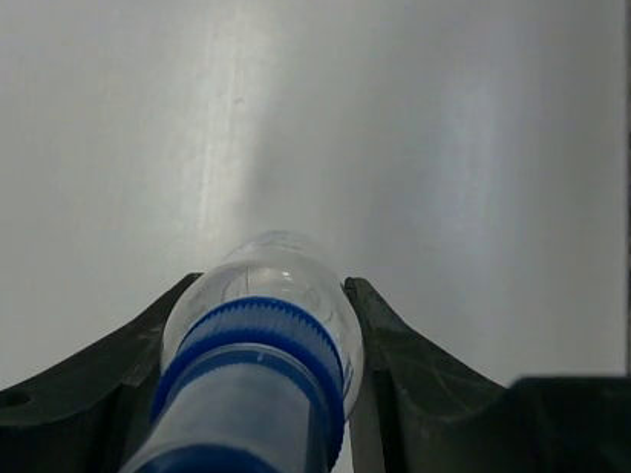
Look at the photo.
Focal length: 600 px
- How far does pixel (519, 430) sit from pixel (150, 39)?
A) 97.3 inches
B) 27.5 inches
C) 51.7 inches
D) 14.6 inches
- D) 14.6 inches
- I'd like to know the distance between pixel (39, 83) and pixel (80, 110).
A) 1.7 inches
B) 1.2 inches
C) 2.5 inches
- B) 1.2 inches
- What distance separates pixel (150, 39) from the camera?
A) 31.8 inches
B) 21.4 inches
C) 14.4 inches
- C) 14.4 inches
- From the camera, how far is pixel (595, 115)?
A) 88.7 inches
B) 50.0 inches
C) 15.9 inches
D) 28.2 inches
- C) 15.9 inches
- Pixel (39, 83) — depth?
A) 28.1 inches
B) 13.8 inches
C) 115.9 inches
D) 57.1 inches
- B) 13.8 inches
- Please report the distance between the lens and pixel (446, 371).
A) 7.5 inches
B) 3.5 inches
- B) 3.5 inches
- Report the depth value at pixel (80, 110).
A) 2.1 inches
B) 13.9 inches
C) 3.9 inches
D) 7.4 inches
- B) 13.9 inches
